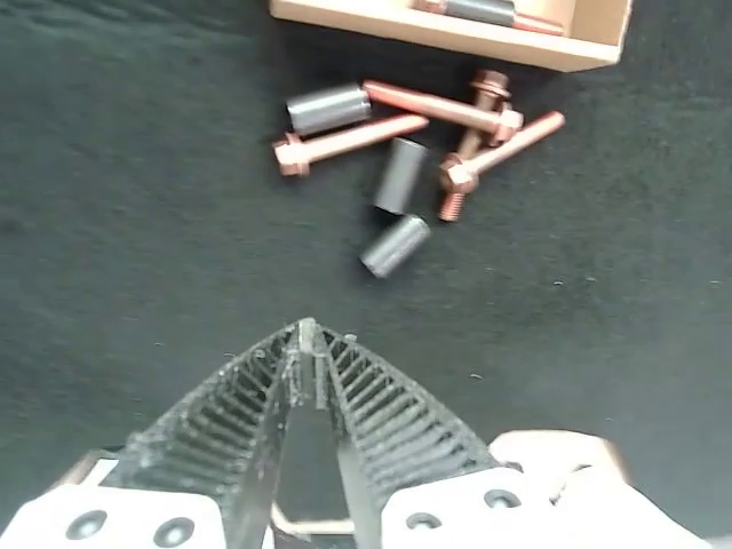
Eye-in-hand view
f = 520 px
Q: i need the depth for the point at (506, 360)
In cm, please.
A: 27.6 centimetres
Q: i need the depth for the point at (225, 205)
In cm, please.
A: 24.3 centimetres
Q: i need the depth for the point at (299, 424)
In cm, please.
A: 27.1 centimetres
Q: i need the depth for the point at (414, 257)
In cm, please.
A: 25.9 centimetres
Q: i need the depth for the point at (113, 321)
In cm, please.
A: 24.9 centimetres
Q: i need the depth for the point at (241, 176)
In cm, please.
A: 24.2 centimetres
